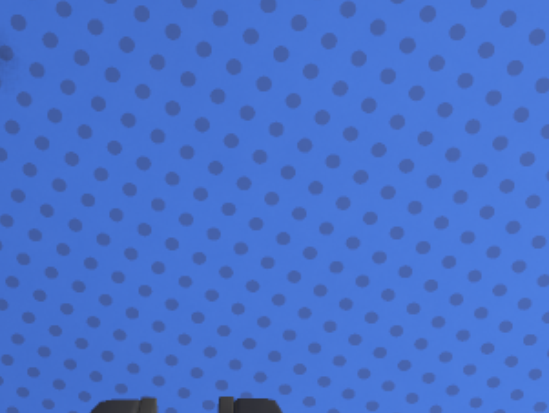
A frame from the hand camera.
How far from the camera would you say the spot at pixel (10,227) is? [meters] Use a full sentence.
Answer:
The spot at pixel (10,227) lies at roughly 0.207m from the camera.
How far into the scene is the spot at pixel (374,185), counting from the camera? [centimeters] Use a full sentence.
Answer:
The spot at pixel (374,185) sits 20.0cm from the camera.
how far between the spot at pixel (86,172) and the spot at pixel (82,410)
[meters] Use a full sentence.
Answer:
Between the spot at pixel (86,172) and the spot at pixel (82,410), the distance is 0.081m.
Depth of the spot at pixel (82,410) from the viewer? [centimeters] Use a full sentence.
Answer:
Looking through the camera, the spot at pixel (82,410) is about 23.0cm away.
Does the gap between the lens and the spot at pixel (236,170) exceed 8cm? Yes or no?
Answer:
yes
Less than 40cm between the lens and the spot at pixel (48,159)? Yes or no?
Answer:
yes
